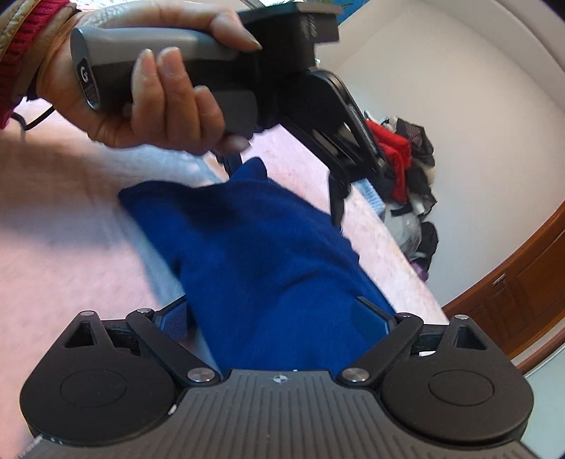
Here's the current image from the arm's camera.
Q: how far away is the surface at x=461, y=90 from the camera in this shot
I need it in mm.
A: approximately 1846 mm
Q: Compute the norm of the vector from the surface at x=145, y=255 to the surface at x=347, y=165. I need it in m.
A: approximately 0.154 m
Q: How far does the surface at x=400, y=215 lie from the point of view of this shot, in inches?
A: approximately 74.0 in
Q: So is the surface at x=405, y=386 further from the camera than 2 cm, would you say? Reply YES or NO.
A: YES
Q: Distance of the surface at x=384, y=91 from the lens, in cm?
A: approximately 231.7 cm
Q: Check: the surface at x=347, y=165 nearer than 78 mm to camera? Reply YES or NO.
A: NO
